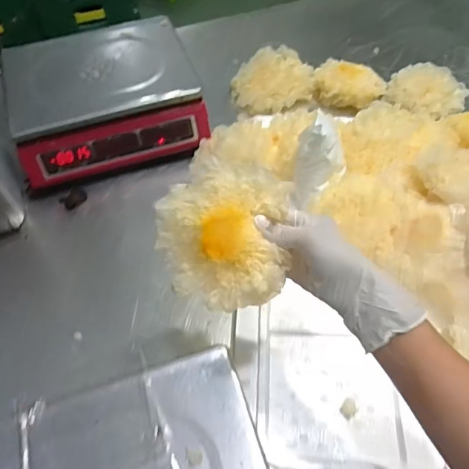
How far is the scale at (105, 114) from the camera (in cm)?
76.1
